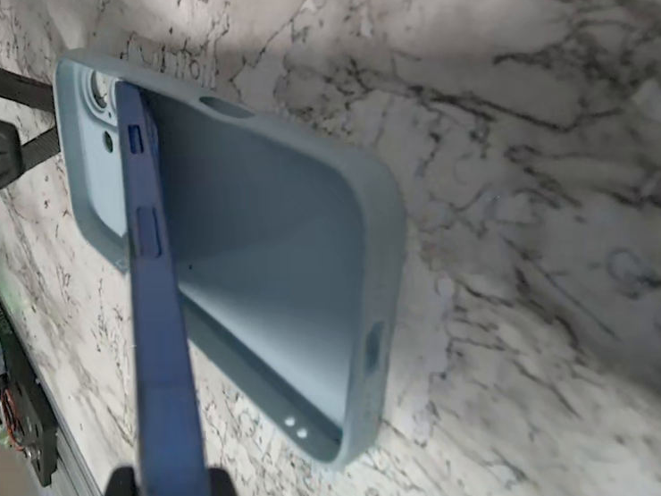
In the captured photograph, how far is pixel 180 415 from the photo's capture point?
7.7 cm

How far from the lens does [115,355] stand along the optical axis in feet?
0.872

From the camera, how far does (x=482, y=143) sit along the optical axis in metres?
0.111

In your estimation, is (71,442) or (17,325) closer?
(71,442)

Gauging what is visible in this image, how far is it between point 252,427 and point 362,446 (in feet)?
0.201

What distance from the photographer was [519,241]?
0.367 ft

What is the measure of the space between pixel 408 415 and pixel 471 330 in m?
0.028

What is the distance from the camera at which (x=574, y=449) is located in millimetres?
117

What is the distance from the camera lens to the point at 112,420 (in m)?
0.290

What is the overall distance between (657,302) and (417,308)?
0.042 metres

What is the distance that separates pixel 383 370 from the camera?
0.446 ft

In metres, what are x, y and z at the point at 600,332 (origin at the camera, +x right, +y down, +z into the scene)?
(0.039, 0.011, 0.108)

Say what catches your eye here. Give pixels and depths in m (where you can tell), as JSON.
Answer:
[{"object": "case", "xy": [280, 239]}, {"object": "blue phone", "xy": [160, 313], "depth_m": 0.090}]

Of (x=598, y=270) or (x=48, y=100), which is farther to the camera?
(x=48, y=100)

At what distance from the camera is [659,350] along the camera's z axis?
0.103 metres

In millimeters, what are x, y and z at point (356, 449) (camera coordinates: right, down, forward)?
(4, 39, 139)

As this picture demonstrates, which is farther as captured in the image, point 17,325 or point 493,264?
point 17,325
